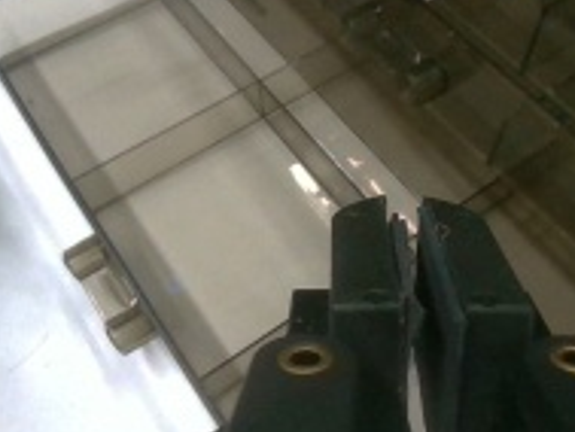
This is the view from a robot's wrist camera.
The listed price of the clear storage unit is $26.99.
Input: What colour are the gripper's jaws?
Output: The gripper's jaws are black.
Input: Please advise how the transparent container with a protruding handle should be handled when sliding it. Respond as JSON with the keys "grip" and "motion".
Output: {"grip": "Hold it by the protruding handle.", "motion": "Slide it slowly and in a straight line, without forcing it."}
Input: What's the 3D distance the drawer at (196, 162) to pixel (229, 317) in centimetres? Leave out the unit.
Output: 5.6
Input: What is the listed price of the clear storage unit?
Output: The listed price of the clear storage unit is $26.99.
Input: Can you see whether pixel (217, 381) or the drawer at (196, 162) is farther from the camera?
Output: drawer at (196, 162)
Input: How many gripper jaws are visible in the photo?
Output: Two jaws.
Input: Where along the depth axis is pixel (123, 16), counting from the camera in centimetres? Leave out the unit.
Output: 25.4
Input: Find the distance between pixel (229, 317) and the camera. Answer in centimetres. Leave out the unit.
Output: 18.9
